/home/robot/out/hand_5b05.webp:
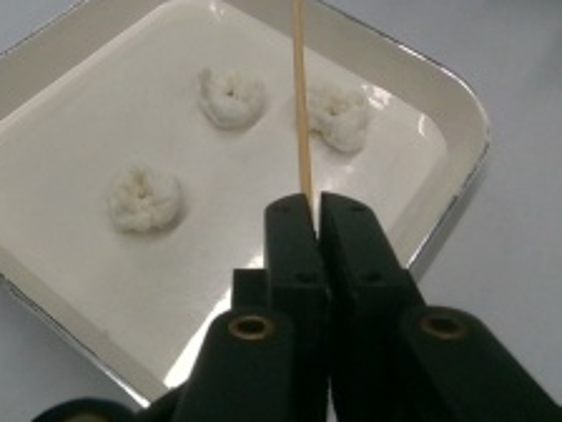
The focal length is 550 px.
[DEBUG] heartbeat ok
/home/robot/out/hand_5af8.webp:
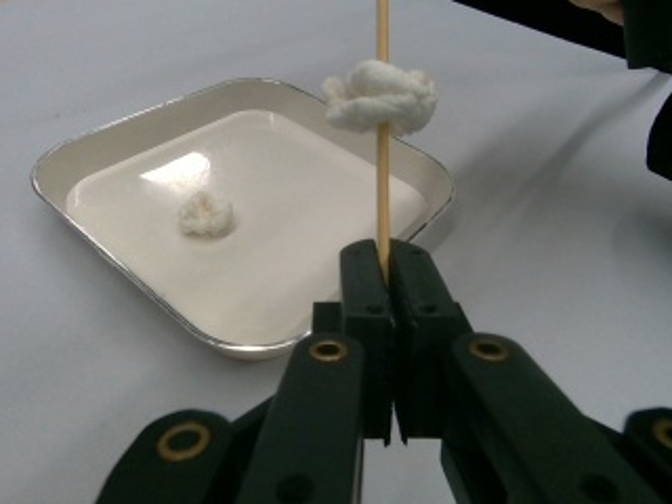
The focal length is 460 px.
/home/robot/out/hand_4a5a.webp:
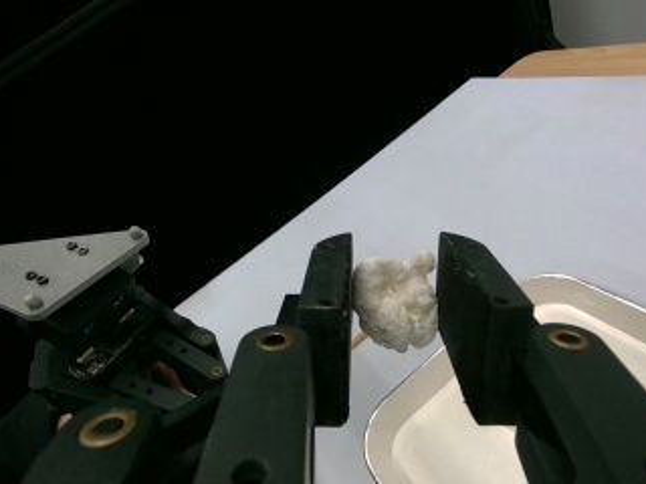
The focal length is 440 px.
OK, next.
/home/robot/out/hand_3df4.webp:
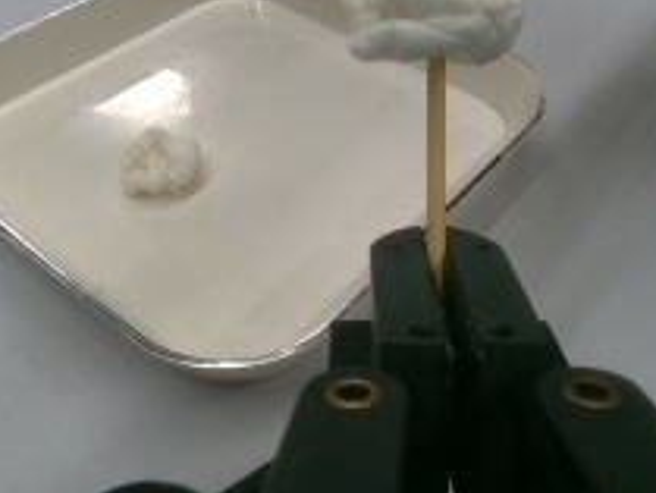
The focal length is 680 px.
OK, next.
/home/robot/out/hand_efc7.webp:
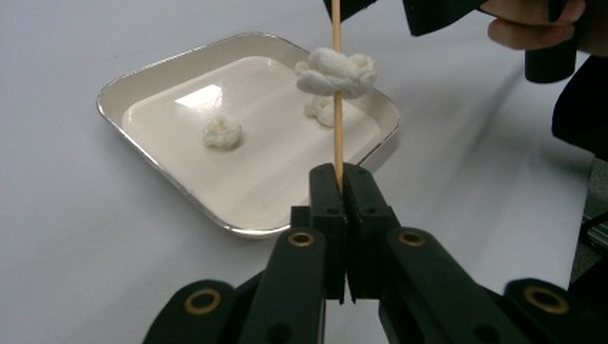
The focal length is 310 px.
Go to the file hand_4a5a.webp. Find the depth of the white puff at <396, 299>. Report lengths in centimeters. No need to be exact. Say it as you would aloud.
nine centimetres
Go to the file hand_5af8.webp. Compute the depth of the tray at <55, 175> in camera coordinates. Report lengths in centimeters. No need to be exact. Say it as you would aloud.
twenty centimetres
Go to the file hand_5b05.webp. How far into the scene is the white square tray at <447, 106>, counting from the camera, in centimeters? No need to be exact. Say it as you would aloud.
twenty centimetres
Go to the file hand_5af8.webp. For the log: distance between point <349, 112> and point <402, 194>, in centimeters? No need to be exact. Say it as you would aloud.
eleven centimetres
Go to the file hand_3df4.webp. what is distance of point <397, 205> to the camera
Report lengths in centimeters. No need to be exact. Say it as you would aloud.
twenty centimetres
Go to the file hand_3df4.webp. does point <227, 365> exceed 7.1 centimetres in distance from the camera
yes
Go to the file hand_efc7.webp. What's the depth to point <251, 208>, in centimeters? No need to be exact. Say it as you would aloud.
seventeen centimetres
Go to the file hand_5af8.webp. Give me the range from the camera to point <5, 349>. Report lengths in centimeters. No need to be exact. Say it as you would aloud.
fifteen centimetres
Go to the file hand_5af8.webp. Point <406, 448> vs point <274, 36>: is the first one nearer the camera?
yes
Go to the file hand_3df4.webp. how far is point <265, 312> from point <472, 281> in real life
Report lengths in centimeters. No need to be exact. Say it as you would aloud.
nine centimetres
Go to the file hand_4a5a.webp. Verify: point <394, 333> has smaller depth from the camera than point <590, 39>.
yes
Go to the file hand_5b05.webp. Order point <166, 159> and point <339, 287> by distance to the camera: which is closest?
point <339, 287>
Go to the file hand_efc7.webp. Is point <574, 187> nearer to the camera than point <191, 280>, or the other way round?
point <191, 280>
